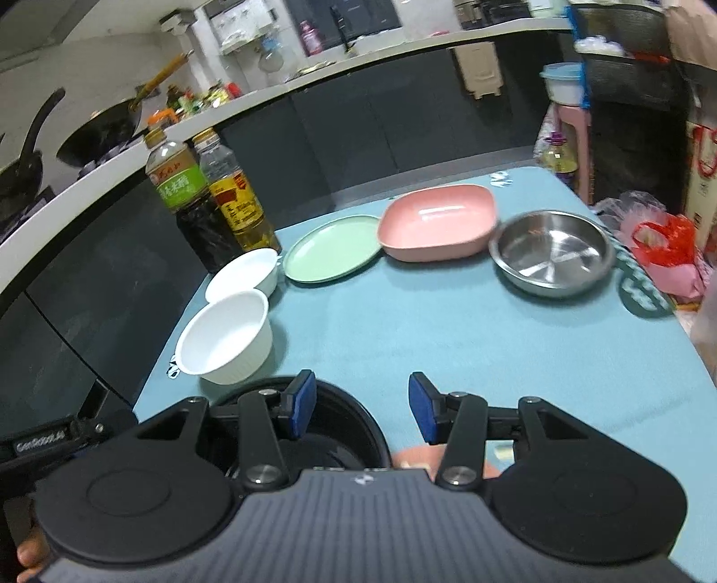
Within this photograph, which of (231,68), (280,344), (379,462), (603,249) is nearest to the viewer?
(379,462)

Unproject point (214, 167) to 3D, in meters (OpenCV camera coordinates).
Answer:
(-0.195, -0.173, 0.390)

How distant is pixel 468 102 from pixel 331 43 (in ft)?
3.28

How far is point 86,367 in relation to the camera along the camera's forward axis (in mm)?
367

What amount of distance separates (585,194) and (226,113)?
4.192ft

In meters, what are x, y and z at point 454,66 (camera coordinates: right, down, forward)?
(0.448, -1.104, 1.267)

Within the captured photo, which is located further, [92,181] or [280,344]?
[92,181]

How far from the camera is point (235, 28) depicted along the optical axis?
1424 millimetres

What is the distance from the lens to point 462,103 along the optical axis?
1.39 m

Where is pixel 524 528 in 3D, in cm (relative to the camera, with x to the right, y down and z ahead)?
(2.6, 3.6, 3.8)

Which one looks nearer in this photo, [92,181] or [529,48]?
[92,181]

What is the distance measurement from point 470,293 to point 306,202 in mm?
1245

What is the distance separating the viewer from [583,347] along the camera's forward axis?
0.691 feet

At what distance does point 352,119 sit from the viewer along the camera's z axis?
1510mm

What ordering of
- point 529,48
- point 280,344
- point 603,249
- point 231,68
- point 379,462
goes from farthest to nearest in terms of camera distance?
point 231,68
point 529,48
point 280,344
point 603,249
point 379,462

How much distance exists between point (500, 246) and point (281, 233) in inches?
14.57

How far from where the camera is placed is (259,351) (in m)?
0.30

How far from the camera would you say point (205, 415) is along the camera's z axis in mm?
79

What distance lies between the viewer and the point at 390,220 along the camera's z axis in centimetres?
40.7

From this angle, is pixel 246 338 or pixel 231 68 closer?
pixel 246 338

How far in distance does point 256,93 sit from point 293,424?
4.263 feet

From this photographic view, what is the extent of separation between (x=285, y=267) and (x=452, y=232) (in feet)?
0.70

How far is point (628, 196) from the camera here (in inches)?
26.58
